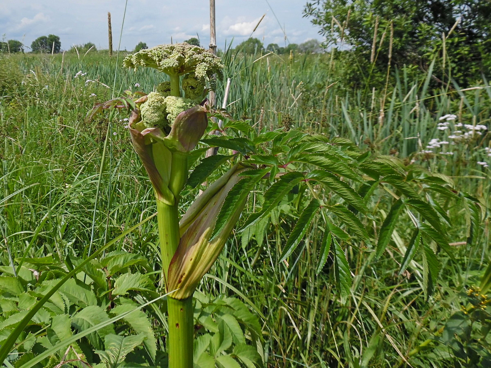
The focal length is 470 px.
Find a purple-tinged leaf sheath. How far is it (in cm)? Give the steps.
Position in the image: (199, 243)
Edge pixels: (172, 296), (243, 167)
Apparent span = sqrt((243 - 172)^2 + (296 - 167)^2) = 147 px
Real span: about 15.3 cm
Distance = focal length * real span / apparent span = 470 * 15.3 / 147 = 48.9 cm
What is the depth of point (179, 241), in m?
0.495
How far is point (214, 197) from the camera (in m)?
0.507
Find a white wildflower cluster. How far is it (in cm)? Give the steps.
Position in the image: (467, 133)
Edge pixels: (448, 137), (487, 127)
Apparent span = sqrt((487 - 448)^2 + (137 - 127)^2) = 40 px
Real span: about 10.4 cm
Distance = focal length * real span / apparent span = 470 * 10.4 / 40 = 122.2 cm
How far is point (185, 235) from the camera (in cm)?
49.7
